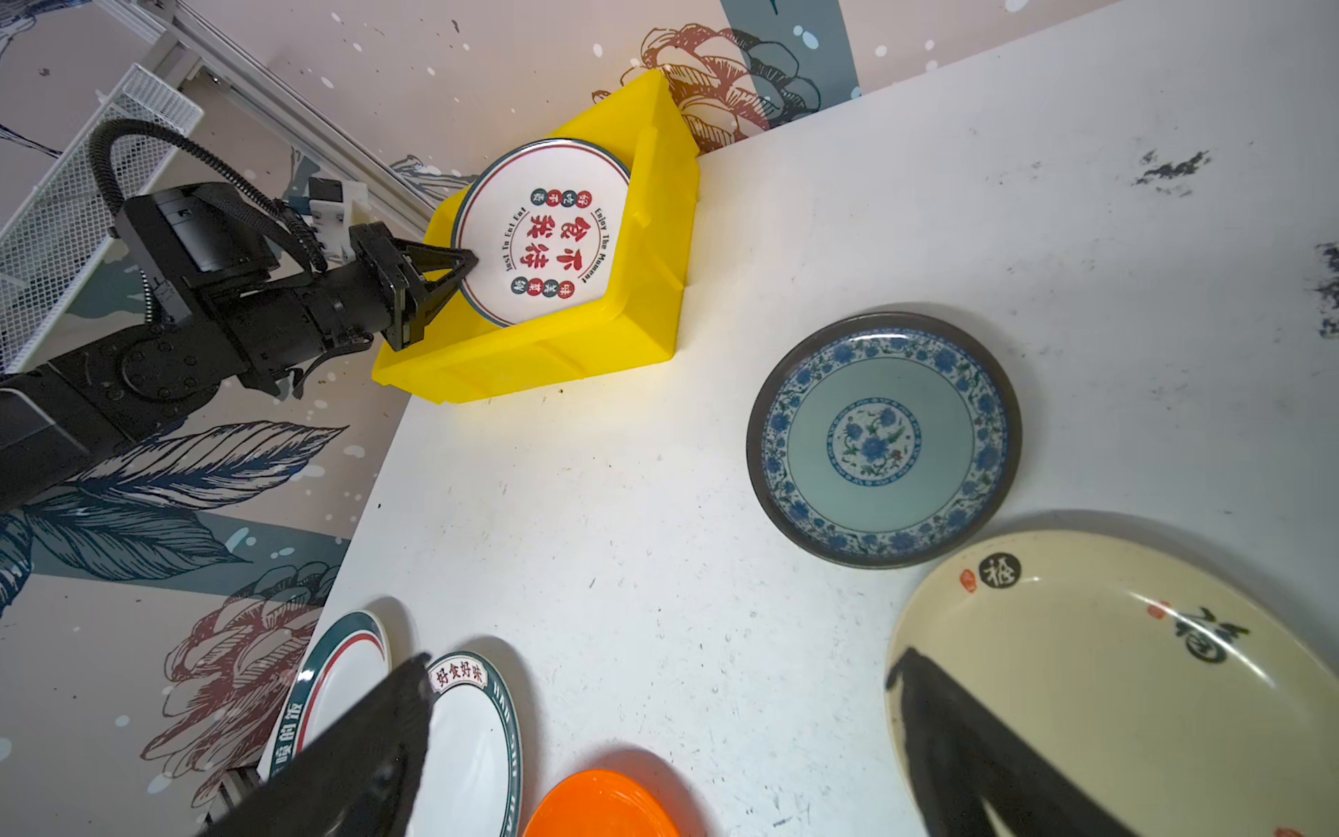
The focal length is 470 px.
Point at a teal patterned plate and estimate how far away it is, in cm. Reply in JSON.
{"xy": [886, 425], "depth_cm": 28.9}
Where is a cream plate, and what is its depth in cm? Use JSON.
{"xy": [1104, 695], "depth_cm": 19.9}
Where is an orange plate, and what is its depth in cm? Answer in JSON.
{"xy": [597, 803], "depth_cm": 28.9}
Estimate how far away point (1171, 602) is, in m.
0.19
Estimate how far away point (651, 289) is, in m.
0.39
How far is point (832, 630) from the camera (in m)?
0.27
